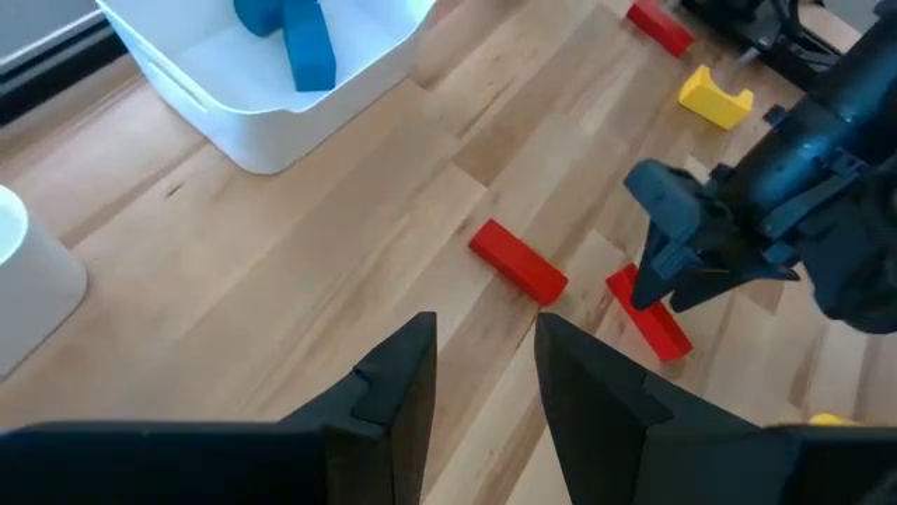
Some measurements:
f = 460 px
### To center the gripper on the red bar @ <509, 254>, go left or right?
right

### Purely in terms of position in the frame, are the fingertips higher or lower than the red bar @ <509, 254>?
lower

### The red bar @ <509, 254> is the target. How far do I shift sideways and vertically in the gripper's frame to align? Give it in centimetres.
right 3.2 and down 5.8

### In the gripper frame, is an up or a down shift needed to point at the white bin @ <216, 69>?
up

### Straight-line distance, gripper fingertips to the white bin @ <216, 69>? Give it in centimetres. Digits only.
34.4

